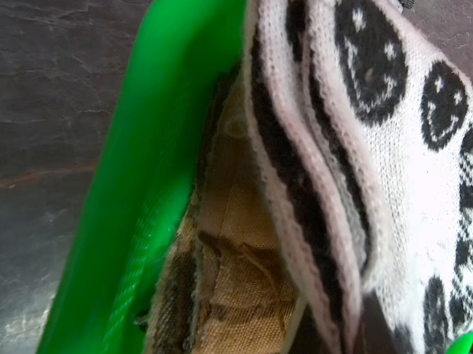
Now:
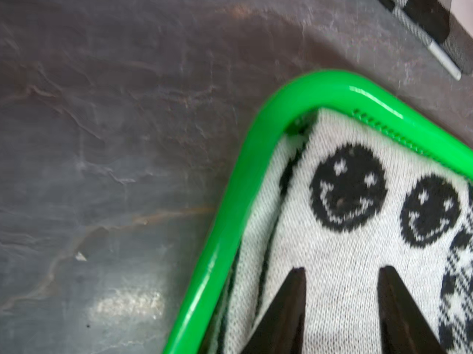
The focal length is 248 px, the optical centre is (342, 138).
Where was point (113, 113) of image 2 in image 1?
out of view
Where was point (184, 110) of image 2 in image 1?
[47, 32]
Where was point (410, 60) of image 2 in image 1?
out of view
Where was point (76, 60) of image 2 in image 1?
out of view
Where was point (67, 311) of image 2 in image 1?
out of view
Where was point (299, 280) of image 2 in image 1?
on the gripper
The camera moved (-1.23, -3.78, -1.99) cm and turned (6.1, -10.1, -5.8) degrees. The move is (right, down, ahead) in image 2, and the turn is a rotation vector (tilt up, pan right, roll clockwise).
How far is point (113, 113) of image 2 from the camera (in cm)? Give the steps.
In image 1: out of view, so can't triangulate
Depth by eye ~ 18.3 cm
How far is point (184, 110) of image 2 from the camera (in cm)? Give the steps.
In image 1: (47, 32)
Lens distortion: small, but non-square pixels can throw off triangulation
Depth by eye ~ 20.5 cm
